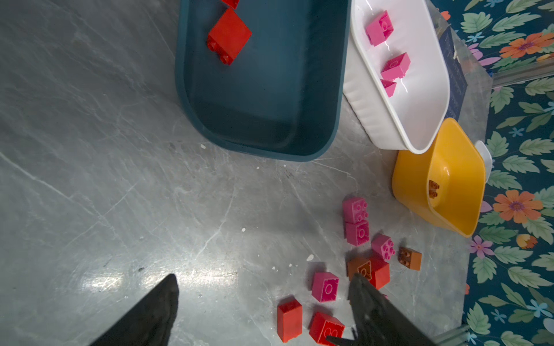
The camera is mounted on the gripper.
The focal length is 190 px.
Suppose I rotate this shot 90° counterclockwise to make it portrait. Will the red lego located at (229, 35) sit lower or higher in the frame than the small pink lego located at (326, 281)? Answer: Lower.
In a y-up frame laid over the photo, is the y component of the offset vector from the red lego located at (229, 35) toward the pink brick located at (356, 229) positive or negative? Answer: Negative.
Which appears later when sweeping across the photo from left to right, the red lego located at (229, 35) or the small pink lego located at (326, 281)? Answer: The small pink lego.
